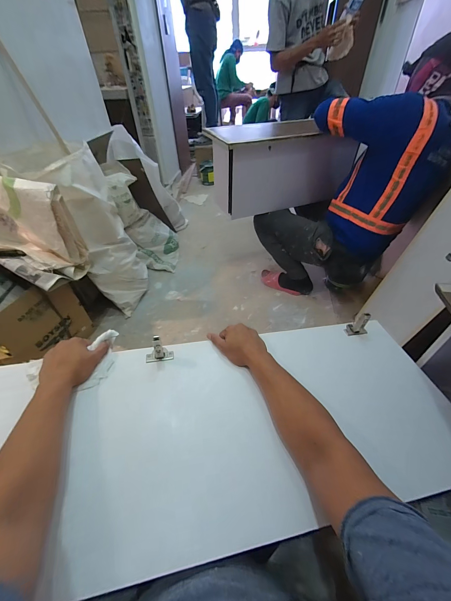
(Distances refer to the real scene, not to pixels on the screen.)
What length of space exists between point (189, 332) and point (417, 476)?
1007 millimetres

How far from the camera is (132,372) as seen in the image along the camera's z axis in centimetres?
54.8

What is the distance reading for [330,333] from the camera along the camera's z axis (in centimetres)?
68.4

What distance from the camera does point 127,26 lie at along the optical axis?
1807 mm

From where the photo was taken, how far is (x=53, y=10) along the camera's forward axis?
3.681 feet

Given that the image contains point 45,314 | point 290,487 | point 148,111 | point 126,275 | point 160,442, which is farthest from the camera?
point 148,111

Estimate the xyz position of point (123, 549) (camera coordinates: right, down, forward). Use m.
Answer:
(-0.144, 0.352, 0.356)

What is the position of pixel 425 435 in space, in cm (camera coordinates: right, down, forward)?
(38.6, 26.1, 48.9)

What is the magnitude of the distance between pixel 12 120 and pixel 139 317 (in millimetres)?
969

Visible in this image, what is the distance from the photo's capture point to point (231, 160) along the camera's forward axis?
1.035 m

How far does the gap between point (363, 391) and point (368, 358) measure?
92mm

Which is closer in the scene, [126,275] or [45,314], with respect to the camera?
[45,314]

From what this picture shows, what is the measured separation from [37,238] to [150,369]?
0.834 meters

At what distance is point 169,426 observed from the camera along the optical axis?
18.88 inches

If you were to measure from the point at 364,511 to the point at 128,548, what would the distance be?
0.325m

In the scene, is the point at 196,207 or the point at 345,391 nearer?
the point at 345,391

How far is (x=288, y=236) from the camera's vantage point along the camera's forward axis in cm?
128.5

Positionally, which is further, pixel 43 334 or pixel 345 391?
pixel 43 334

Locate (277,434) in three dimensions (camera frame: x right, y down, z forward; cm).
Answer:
(9.5, 24.7, 46.5)

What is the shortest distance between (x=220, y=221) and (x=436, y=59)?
149.3 cm

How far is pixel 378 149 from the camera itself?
96.0cm

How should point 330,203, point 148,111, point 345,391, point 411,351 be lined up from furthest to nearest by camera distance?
point 148,111 → point 330,203 → point 411,351 → point 345,391

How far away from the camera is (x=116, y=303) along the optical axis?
4.409 feet
